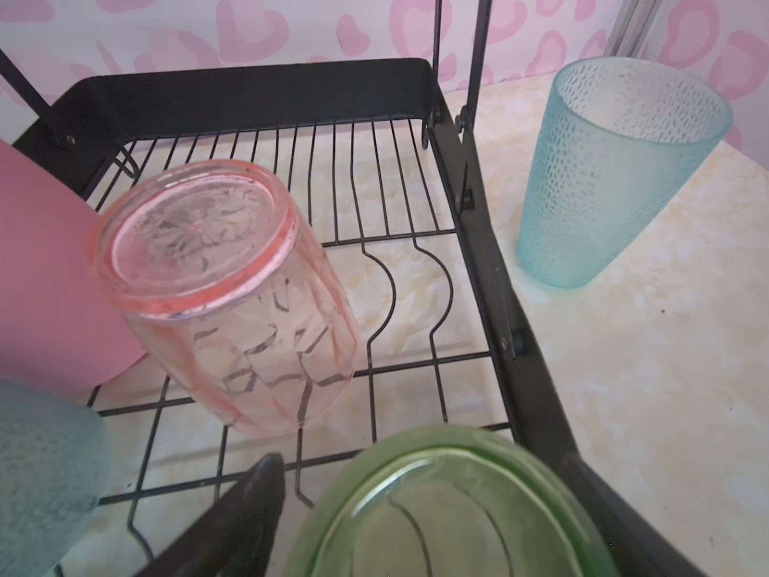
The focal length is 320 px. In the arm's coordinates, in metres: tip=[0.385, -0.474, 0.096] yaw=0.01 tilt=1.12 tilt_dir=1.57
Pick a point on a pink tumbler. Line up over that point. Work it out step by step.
Pink tumbler: at (49, 335)
Spot straight below the gripper: (413, 475)
Offset right in the picture ≈ -0.154 m
Offset up in the picture ≈ 0.053 m
Picture right, in the arm's axes = (cos(yaw), sin(yaw)) = (cos(0.01), sin(0.01)) = (1.000, 0.010)
Picture up, in the arm's axes = (-sin(yaw), cos(yaw)) = (-0.010, 1.000)
Move = offset right × picture right + offset up × picture up = -0.154 × (1.000, 0.010) + 0.053 × (-0.010, 1.000) = (-0.155, 0.051) m
Target = tip + move = (0.385, -0.474) + (-0.155, 0.051) = (0.230, -0.423) m
Distance to move = √((-0.155)² + 0.051²) = 0.163 m
Lined up before the move (within 0.02 m)? 0.163 ≥ 0.02, so no
